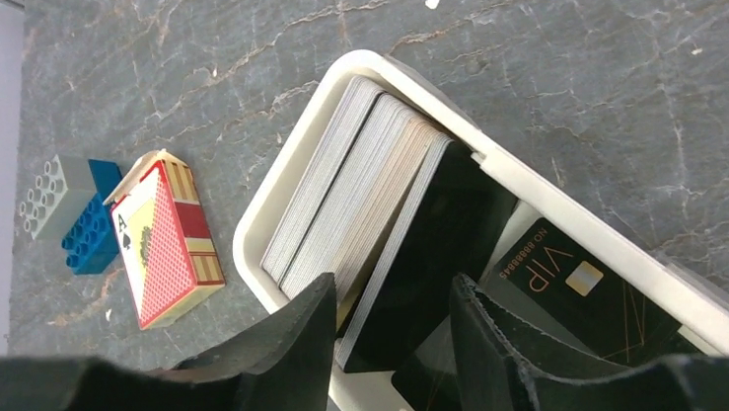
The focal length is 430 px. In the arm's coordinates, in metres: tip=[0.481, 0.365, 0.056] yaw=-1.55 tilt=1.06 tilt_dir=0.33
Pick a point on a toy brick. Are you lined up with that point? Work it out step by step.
Toy brick: at (59, 197)
Going straight down, the gripper lands at: (393, 281)
Error right in the image ≈ -0.275 m
Error up in the image ≈ 0.056 m
Image right, in the arm's axes = (cos(yaw), sin(yaw)) = (cos(-1.55), sin(-1.55)) = (0.021, -1.000)
Image up, in the arm's axes = (-sin(yaw), cos(yaw)) = (1.000, 0.021)
Move = error right × image right + error up × image up = -0.275 × (0.021, -1.000) + 0.056 × (1.000, 0.021) = (0.050, 0.276) m
Target = tip + move = (0.481, 0.365) + (0.050, 0.276) = (0.531, 0.641) m
Length of the move = √(0.050² + 0.276²) = 0.280 m
Lined up (within 0.02 m)? 0.280 ≥ 0.02, so no
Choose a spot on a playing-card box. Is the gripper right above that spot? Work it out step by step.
Playing-card box: at (172, 264)
Going straight down, the gripper lands at: (393, 281)
Error right in the image ≈ -0.172 m
Error up in the image ≈ 0.008 m
Image right, in the arm's axes = (cos(yaw), sin(yaw)) = (cos(-1.55), sin(-1.55)) = (0.021, -1.000)
Image up, in the arm's axes = (-sin(yaw), cos(yaw)) = (1.000, 0.021)
Move = error right × image right + error up × image up = -0.172 × (0.021, -1.000) + 0.008 × (1.000, 0.021) = (0.004, 0.172) m
Target = tip + move = (0.481, 0.365) + (0.004, 0.172) = (0.485, 0.537) m
Length of the move = √(0.004² + 0.172²) = 0.172 m
Lined up (within 0.02 m)? 0.172 ≥ 0.02, so no
